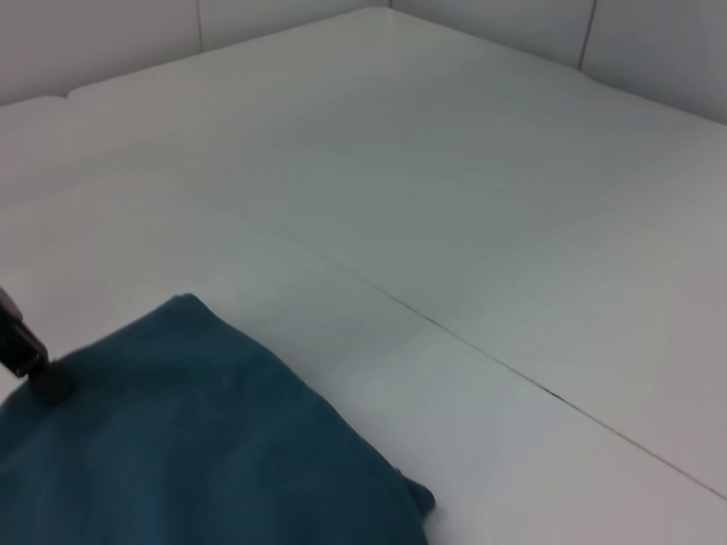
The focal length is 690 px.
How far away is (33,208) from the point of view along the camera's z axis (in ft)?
2.058

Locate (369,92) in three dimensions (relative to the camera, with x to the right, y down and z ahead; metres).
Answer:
(-0.001, -0.227, 0.861)

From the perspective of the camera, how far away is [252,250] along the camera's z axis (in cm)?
59.9

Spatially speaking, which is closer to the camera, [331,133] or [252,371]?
[252,371]

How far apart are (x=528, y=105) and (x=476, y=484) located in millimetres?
554

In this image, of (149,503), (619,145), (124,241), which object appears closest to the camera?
(149,503)

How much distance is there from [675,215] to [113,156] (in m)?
0.558

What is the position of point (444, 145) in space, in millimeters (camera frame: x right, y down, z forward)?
(83, -143, 765)

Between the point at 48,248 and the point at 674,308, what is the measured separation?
1.693 ft

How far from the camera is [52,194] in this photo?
2.117ft

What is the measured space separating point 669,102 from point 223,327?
0.646 metres

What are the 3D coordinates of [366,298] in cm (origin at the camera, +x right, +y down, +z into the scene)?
(-0.3, 1.9, 55.3)

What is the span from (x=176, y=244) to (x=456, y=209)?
10.30 inches

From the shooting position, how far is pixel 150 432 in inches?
15.93

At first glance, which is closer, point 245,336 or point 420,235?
point 245,336

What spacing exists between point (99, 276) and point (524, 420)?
0.350 metres

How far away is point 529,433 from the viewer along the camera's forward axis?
450mm

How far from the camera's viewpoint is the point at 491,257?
0.603 meters

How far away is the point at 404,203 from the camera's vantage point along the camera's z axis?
670 millimetres

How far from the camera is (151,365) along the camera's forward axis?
0.444 meters

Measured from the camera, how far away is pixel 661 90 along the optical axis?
2.778 feet

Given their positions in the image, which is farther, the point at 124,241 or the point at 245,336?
the point at 124,241

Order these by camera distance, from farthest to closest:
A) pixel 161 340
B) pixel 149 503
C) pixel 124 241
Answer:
pixel 124 241, pixel 161 340, pixel 149 503
